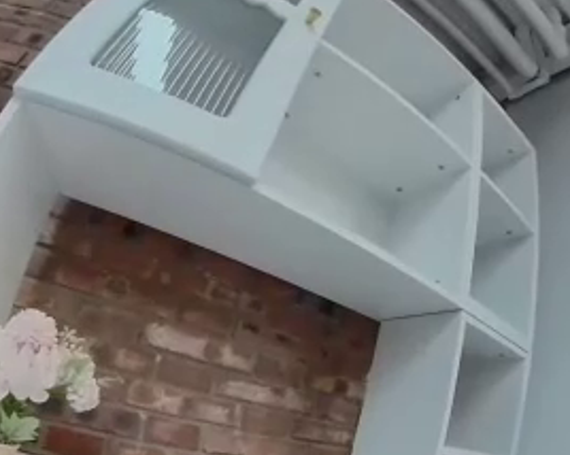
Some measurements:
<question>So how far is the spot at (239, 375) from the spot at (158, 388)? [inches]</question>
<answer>6.5 inches</answer>
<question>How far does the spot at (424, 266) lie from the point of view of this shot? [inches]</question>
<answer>25.2 inches</answer>
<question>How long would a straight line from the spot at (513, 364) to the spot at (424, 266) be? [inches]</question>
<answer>13.0 inches</answer>
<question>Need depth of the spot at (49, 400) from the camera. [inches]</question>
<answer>18.2 inches</answer>
